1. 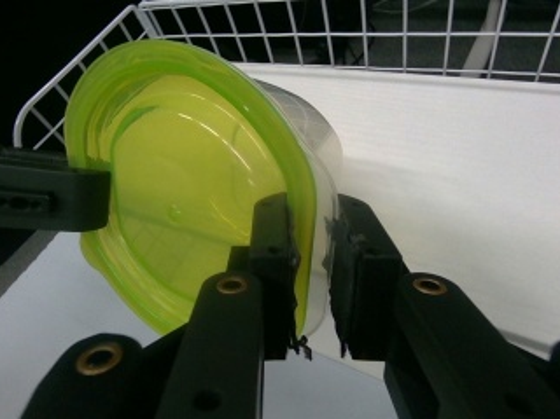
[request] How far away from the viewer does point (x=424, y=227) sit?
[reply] 14.2 in
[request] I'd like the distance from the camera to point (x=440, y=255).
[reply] 14.0 in
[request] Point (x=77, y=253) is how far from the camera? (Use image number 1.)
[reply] 19.7 in
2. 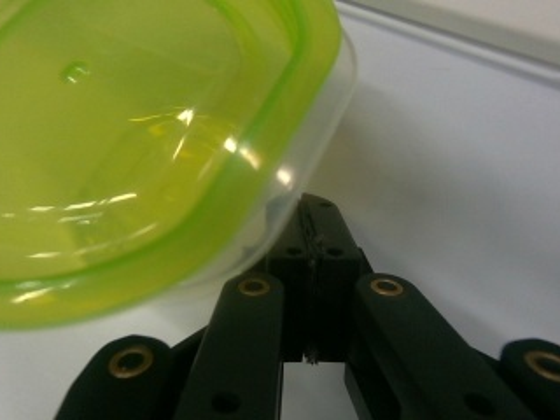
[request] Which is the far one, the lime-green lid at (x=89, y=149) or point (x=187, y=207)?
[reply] The lime-green lid at (x=89, y=149)
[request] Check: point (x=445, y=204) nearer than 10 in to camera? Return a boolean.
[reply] True
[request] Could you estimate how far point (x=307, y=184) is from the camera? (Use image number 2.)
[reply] 4.7 in
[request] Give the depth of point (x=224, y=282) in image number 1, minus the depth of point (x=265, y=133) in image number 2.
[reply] -2.4 in
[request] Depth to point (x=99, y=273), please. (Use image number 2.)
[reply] 4.2 in
